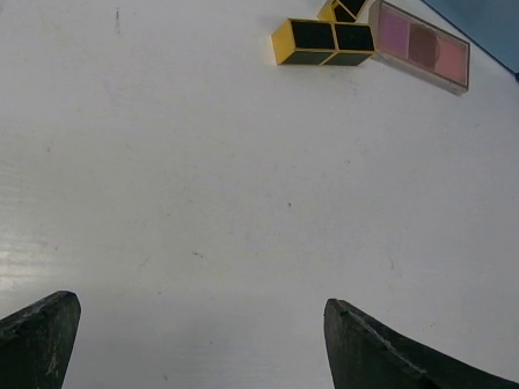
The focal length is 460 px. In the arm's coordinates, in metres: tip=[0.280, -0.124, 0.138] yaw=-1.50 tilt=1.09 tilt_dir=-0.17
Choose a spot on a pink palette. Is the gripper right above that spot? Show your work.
Pink palette: at (419, 45)
Where the gripper would land: (114, 313)
Gap right in the picture ≈ 0.237 m
Gap up in the picture ≈ 0.224 m
Picture right, in the arm's axes = (cos(yaw), sin(yaw)) = (cos(-1.50), sin(-1.50)) = (0.071, -0.997)
Picture up, in the arm's axes = (-sin(yaw), cos(yaw)) = (0.997, 0.071)
Move = gap right * picture right + gap up * picture up = 0.237 * (0.071, -0.997) + 0.224 * (0.997, 0.071) = (0.240, -0.220) m
Goal = tip + move = (0.280, -0.124) + (0.240, -0.220) = (0.520, -0.344) m
Length of the move = sqrt(0.240^2 + (-0.220)^2) = 0.326 m
Lined up (within 0.02 m)? 0.326 >= 0.02, so no
